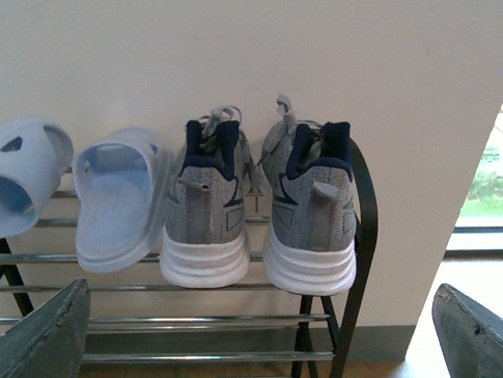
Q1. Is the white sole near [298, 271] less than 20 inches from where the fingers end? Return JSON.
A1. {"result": true}

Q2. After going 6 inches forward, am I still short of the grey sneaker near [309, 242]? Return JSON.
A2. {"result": true}

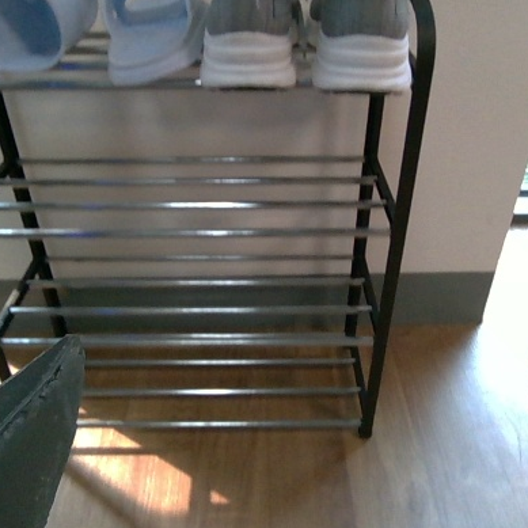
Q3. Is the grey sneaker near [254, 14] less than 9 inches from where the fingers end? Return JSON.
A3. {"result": false}

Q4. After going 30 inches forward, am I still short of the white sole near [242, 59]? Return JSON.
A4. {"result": false}

